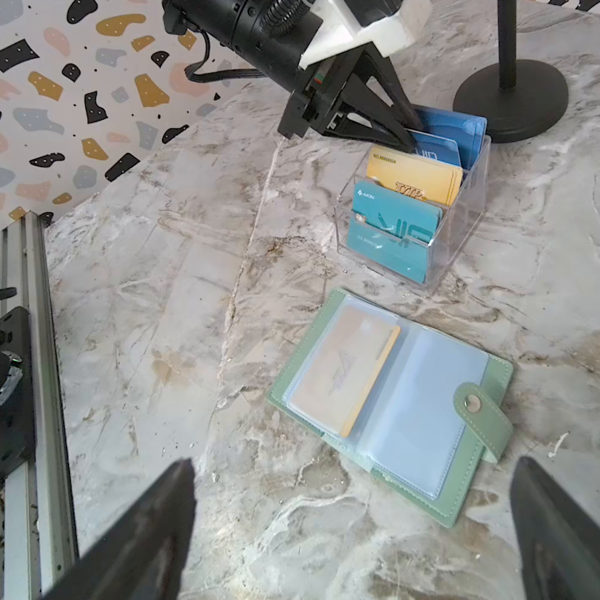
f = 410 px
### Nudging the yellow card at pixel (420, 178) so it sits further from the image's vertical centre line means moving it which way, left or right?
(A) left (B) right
(B) right

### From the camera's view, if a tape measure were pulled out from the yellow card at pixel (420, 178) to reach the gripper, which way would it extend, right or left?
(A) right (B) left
(B) left

